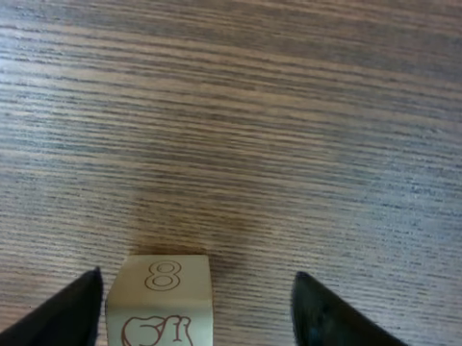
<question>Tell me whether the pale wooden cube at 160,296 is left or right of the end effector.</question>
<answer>left</answer>
